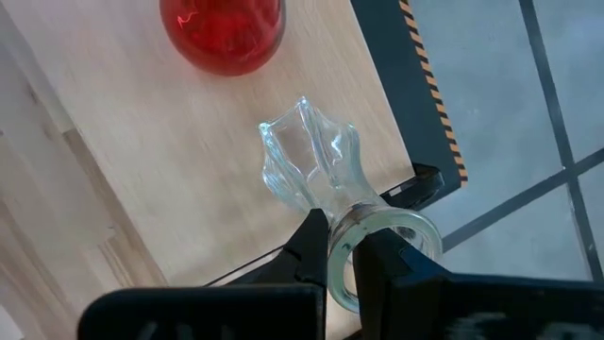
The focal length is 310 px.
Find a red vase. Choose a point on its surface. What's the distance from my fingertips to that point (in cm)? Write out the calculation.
Where the fingertips would meet: at (337, 221), depth ~ 10.9 cm
Red vase: at (225, 32), depth ~ 15.2 cm
Forward = object depth - fingertip depth = 15.2 - 10.9 = 4.3 cm
Right of the fingertips ~ -5.2 cm
Down from the fingertips ~ -8.7 cm
Distance = sqrt(forward**2 + right**2 + down**2) = sqrt(4.3**2 + (-5.2)**2 + (-8.7)**2) = 11.0 cm
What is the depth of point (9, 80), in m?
0.29
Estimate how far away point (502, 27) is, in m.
1.37
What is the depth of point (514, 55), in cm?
140.5
